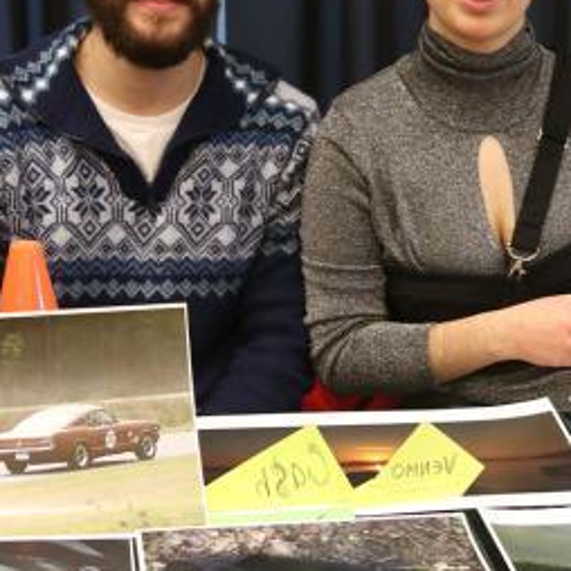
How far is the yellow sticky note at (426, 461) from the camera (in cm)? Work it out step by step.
Edge pixels: (358, 508), (439, 428)
True size ≈ 9.7 cm
Size in the image = sqrt((439 - 358)^2 + (508 - 428)^2) = 114 px
Focal length ≈ 1520 px
Depth = focal length * true size / size in the image = 1520 * 9.7 / 114 = 129.3 cm
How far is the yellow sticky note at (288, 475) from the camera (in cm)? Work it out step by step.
Edge pixels: (210, 513), (327, 443)
True size ≈ 11.3 cm
Size in the image = sqrt((327 - 210)^2 + (513 - 443)^2) = 136 px
Depth = focal length * true size / size in the image = 1520 * 11.3 / 136 = 126.3 cm
